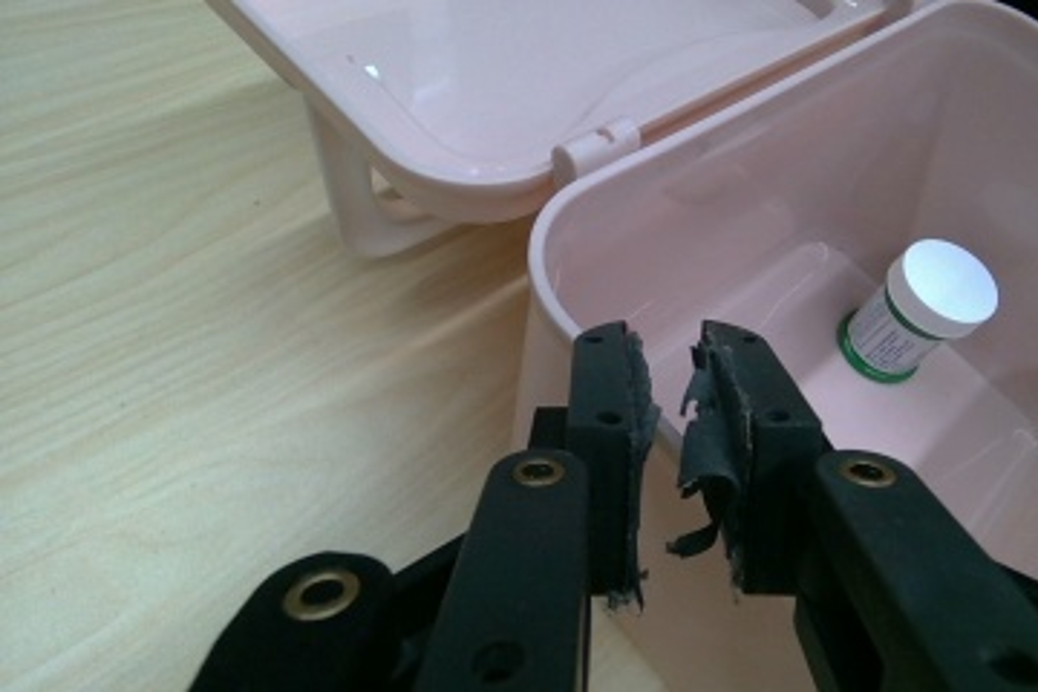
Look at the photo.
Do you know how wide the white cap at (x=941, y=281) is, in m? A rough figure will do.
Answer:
0.04 m
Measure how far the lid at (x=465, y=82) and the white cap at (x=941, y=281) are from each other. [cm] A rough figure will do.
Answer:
19 cm
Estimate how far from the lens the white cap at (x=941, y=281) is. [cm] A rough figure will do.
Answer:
24 cm
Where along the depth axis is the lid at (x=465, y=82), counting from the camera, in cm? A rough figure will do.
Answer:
19 cm
